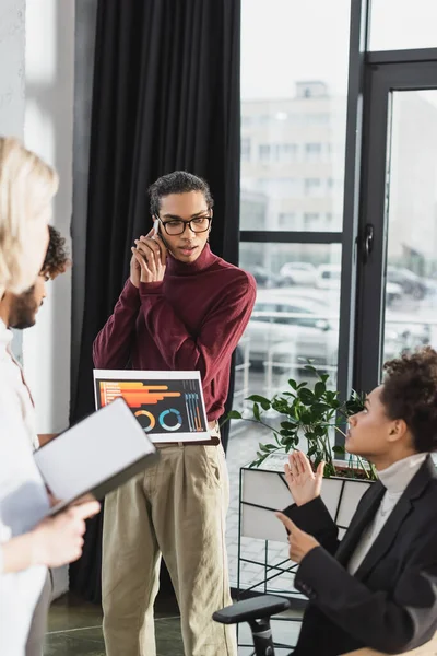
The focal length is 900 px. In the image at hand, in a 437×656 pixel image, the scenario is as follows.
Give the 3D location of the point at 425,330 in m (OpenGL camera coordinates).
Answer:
(0.81, -0.01, -3.51)

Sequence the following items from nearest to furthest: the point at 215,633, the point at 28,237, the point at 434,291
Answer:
the point at 28,237 < the point at 215,633 < the point at 434,291

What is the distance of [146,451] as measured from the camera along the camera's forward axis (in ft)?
4.58

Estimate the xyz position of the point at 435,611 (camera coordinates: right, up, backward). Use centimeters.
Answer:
(39, -51, -162)

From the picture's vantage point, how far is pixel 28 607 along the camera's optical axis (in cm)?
148

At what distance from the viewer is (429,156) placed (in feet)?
11.3

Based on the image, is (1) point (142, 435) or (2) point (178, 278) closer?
(1) point (142, 435)

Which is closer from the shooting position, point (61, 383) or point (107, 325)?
point (107, 325)

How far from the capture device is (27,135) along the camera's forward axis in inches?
133

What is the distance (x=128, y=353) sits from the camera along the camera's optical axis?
2.72m

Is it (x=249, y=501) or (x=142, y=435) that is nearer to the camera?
(x=142, y=435)

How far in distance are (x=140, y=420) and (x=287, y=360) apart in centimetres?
139

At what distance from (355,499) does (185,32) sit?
1.94 m

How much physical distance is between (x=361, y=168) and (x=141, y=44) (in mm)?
1018

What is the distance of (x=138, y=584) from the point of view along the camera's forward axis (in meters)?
2.66

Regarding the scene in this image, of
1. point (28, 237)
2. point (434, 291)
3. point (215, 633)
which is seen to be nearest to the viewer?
point (28, 237)

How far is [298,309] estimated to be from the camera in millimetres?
3676

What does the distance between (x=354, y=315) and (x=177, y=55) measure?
48.6 inches

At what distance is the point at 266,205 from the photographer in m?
3.69

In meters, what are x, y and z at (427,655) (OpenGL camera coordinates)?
(0.38, -0.59, -1.63)

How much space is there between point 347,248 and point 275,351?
537 mm

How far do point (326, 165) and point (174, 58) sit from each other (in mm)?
729

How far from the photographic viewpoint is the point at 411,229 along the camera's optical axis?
11.5ft
